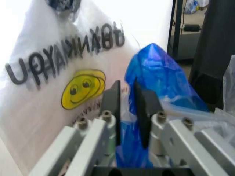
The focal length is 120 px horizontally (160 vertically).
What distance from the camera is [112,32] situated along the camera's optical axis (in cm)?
28.1

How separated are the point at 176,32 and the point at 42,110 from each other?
1.105 m

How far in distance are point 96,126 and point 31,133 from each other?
0.207 metres

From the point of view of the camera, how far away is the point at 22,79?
192mm

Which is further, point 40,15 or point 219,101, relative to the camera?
point 219,101

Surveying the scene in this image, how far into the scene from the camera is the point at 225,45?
544 mm

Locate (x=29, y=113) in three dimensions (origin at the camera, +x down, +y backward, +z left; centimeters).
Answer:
(3.4, -20.9, 15.6)

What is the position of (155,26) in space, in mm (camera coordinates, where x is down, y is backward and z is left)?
(-197, -504, -162)

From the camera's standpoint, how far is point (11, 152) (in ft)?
0.644

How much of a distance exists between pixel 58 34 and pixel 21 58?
76 mm

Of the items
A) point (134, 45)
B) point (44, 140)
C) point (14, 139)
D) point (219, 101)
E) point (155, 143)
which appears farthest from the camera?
point (219, 101)

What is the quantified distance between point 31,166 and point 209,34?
784 mm

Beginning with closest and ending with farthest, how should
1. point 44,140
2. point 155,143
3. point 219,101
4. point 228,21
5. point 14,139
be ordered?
point 155,143, point 14,139, point 44,140, point 228,21, point 219,101

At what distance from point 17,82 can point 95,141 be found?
0.191 m

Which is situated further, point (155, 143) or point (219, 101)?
point (219, 101)

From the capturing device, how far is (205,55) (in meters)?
0.625

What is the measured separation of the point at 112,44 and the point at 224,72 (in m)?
0.604

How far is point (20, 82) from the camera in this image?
0.627 ft

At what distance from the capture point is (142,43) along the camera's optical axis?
0.477m

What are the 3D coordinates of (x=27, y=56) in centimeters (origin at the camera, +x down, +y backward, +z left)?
(-4.0, -19.4, 14.8)

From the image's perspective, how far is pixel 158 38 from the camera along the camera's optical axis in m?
0.547

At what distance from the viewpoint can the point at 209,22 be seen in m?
0.575
